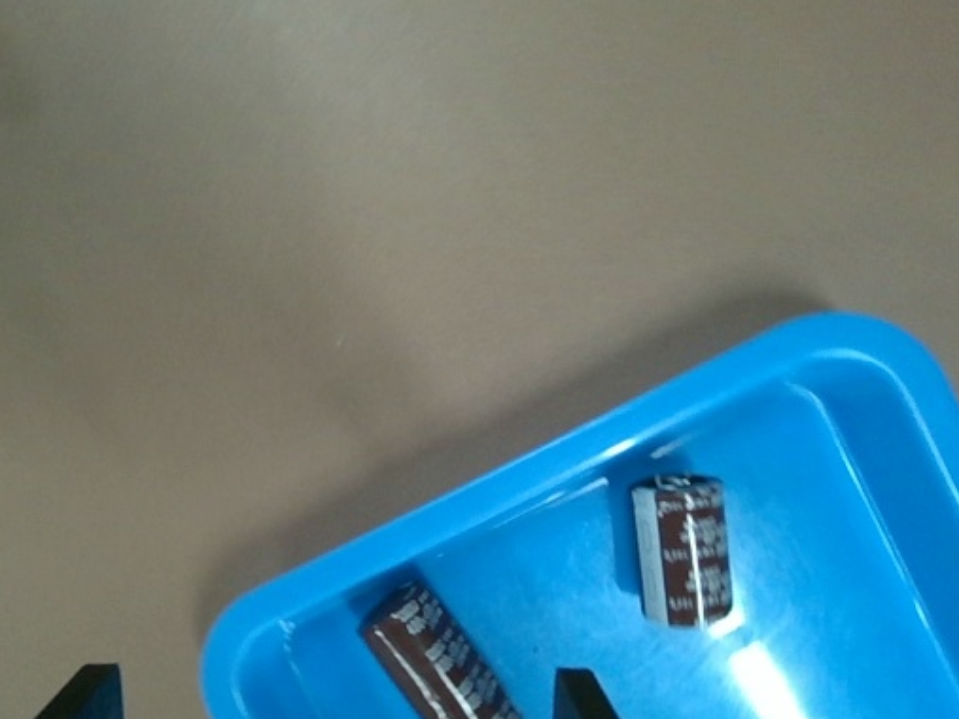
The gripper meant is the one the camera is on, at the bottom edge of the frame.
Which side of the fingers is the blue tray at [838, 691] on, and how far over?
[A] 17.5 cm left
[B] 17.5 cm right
B
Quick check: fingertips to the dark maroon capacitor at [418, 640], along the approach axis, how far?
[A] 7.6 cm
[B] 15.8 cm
A
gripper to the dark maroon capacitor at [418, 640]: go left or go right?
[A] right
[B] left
A
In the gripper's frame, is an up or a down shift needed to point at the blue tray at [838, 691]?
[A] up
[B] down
B
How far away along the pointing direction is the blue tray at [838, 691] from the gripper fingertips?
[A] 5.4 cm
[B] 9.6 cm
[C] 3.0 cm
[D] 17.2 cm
B
